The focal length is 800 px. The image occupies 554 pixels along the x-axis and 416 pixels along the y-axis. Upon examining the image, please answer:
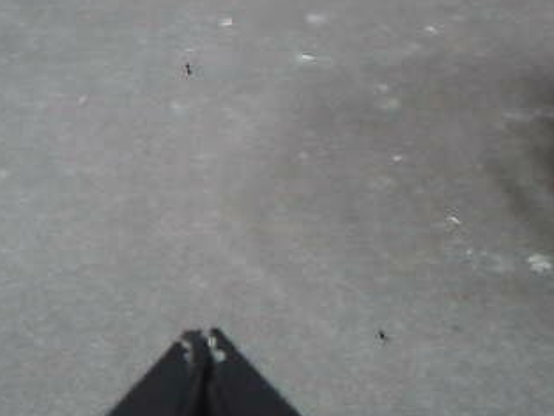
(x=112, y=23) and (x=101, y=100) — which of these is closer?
(x=101, y=100)

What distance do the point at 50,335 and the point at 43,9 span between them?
0.36 meters

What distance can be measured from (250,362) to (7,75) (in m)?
0.29

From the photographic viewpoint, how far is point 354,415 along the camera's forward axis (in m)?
0.29

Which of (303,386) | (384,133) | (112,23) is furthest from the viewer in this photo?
(112,23)

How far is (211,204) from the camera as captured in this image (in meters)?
0.39

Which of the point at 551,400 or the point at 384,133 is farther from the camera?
the point at 384,133

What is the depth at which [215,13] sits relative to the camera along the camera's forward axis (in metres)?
0.60

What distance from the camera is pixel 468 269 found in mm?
358

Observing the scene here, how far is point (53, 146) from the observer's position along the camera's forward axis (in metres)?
0.43

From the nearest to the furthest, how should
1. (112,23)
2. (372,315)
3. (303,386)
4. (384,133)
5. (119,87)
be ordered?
(303,386)
(372,315)
(384,133)
(119,87)
(112,23)

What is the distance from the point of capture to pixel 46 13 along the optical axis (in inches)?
23.31

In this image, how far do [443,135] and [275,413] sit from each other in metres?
0.37

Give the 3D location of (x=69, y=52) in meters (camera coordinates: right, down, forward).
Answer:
(-0.140, -0.106, 0.532)

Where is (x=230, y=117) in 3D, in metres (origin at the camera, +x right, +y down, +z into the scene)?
(-0.027, -0.053, 0.465)

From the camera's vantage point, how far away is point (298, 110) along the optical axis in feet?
1.56

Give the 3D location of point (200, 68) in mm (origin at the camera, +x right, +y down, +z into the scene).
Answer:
(-49, -91, 519)

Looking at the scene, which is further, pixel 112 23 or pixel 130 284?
pixel 112 23

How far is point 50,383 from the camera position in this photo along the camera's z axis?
0.29m

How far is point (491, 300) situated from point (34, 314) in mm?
187

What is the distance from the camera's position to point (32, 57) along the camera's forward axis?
0.53m

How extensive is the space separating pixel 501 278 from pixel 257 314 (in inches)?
4.21
